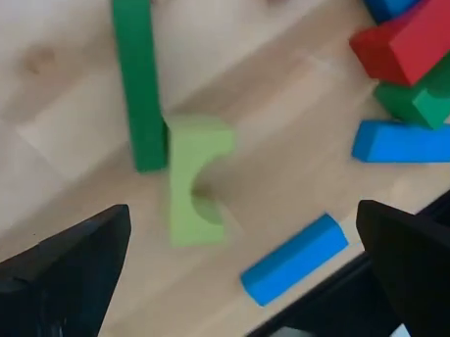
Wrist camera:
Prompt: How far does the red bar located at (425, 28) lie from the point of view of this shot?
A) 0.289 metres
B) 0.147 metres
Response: B

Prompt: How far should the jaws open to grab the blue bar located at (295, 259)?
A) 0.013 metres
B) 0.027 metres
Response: B

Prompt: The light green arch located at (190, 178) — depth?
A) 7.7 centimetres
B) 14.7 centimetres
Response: B

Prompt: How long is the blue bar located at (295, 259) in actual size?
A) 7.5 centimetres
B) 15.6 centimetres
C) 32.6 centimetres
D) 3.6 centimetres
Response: A

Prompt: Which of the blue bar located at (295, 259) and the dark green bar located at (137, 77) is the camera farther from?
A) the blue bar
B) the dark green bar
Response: A

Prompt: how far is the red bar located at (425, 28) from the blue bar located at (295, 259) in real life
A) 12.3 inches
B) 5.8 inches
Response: B

